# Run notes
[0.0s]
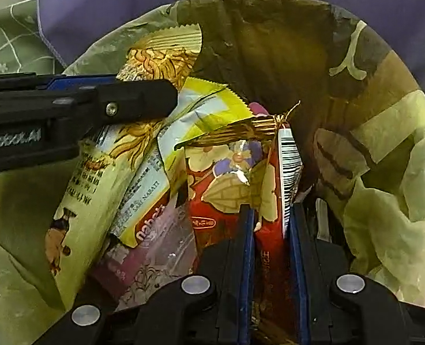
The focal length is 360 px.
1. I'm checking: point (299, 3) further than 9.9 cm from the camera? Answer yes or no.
Yes
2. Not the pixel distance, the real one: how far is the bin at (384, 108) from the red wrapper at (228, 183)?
Around 6.3 cm.
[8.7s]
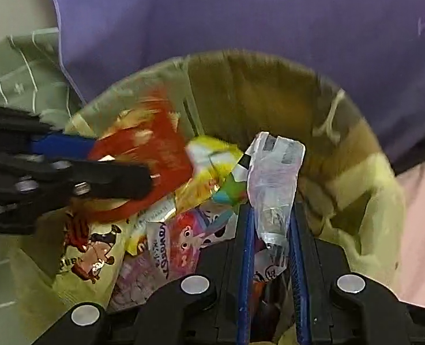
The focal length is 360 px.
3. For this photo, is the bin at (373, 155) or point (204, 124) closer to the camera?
The closer one is the bin at (373, 155).
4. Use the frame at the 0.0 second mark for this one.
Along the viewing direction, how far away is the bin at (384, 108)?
It's roughly 11.6 cm from the lens.
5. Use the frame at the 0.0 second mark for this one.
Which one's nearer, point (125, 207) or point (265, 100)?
Closer: point (125, 207)
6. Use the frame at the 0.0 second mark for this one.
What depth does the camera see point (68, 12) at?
Roughly 27.2 cm from the viewpoint.
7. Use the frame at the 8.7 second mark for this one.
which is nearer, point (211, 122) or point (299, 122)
Point (299, 122) is in front.
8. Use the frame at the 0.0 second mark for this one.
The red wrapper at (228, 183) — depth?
It's about 12.9 cm away.
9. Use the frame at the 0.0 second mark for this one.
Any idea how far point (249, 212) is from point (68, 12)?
I'd say 25.9 cm.
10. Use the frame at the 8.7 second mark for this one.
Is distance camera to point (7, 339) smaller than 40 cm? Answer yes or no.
Yes
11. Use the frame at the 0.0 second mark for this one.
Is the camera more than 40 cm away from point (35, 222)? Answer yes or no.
No
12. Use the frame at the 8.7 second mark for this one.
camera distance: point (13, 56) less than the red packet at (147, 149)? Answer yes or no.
No
